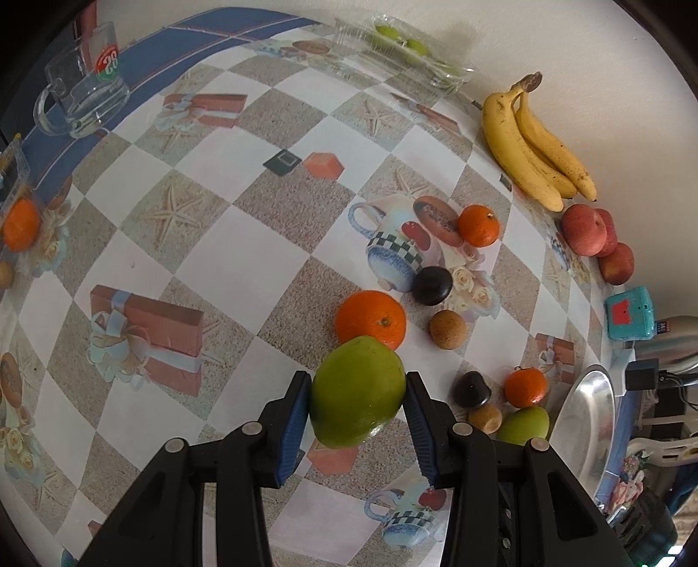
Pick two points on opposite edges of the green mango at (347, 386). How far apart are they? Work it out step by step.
True size ≈ 3.6 cm
Edge pixels: (324, 359), (383, 427)
Size in pixels = √((383 − 324)² + (427 − 359)²) = 90 px
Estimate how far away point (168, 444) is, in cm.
6.1
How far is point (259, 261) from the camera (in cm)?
15.5
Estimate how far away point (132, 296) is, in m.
0.124
